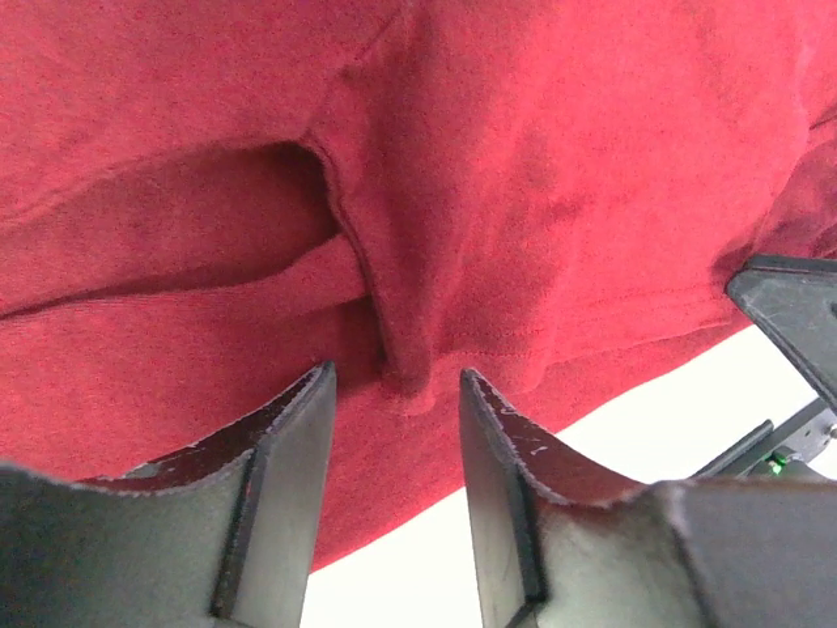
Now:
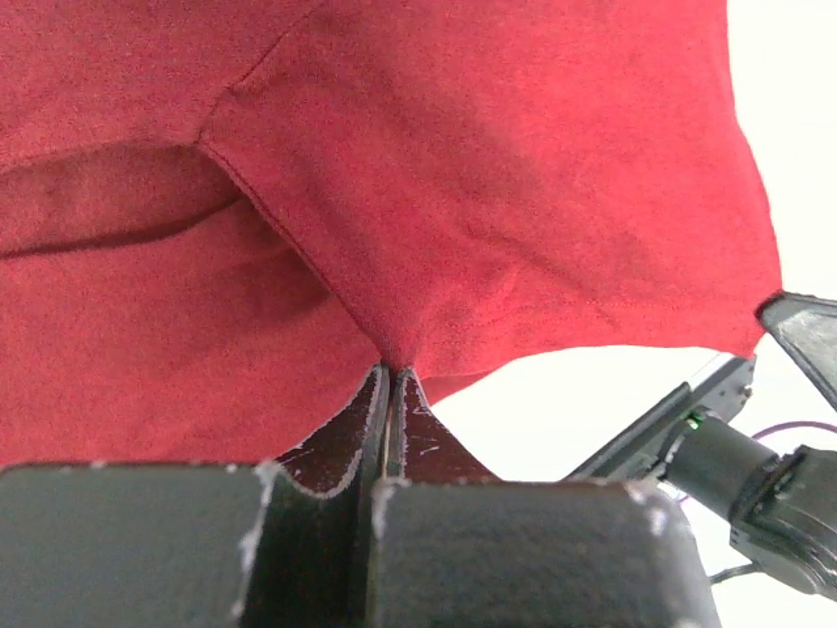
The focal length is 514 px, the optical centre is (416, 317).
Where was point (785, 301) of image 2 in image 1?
moved
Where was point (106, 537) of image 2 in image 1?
on the gripper
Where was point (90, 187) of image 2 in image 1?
[180, 219]
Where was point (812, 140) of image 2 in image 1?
out of view
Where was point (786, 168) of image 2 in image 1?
out of view
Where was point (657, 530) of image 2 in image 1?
on the gripper
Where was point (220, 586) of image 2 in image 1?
on the gripper
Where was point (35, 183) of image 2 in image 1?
[121, 215]
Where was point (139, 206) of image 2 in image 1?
[231, 239]
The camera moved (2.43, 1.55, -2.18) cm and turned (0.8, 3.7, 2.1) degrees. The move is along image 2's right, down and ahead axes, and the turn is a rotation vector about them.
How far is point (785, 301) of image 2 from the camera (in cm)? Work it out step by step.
Match in image 1: it moved, so can't triangulate
Depth by eye ~ 20.1 cm
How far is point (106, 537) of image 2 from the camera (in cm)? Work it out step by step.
Match in image 1: it moves with the camera, so can't triangulate
Depth by eye ~ 3.1 cm
